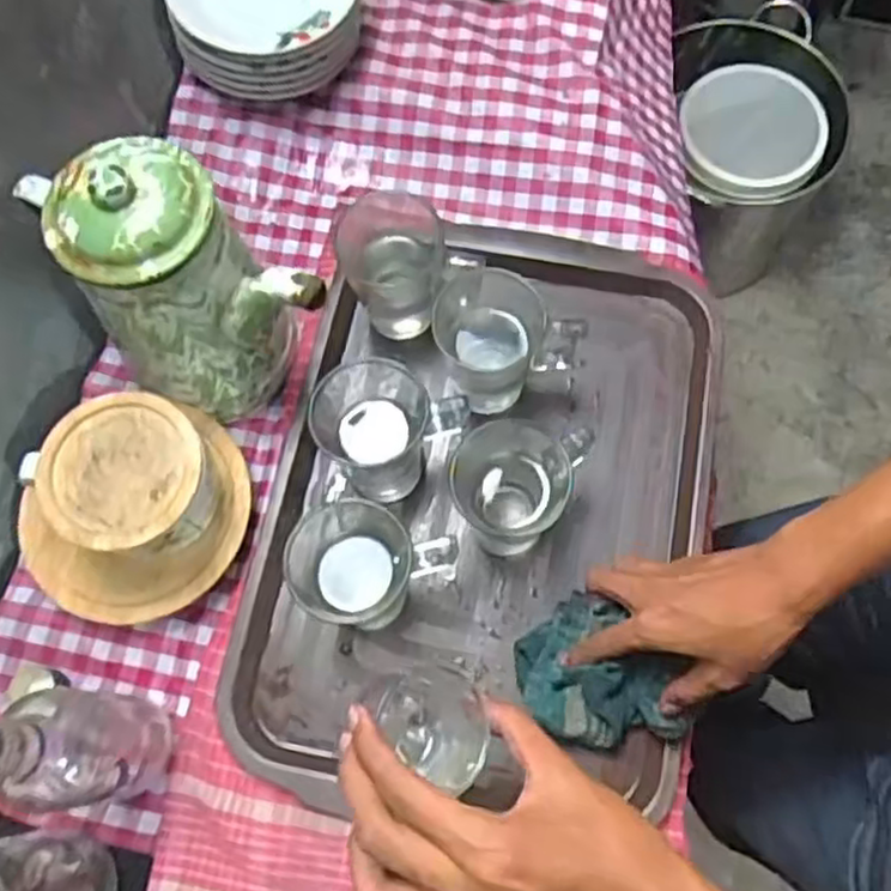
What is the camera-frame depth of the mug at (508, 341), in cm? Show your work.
Opposite edges: (432, 332), (586, 332)
Actual span parallel to the image plane ≈ 11.0 cm
Span in the image = 586 − 432 = 154 px
Focal length ≈ 850 px
Depth = focal length × actual span / span in the image = 850 × 11.0 / 154 = 60.7 cm
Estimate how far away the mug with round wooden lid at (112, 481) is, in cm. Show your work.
Opposite edges: (20, 471), (205, 471)
Actual span parallel to the image plane ≈ 11.9 cm
Span in the image = 205 − 20 = 185 px
Depth = focal length × actual span / span in the image = 850 × 11.9 / 185 = 54.7 cm
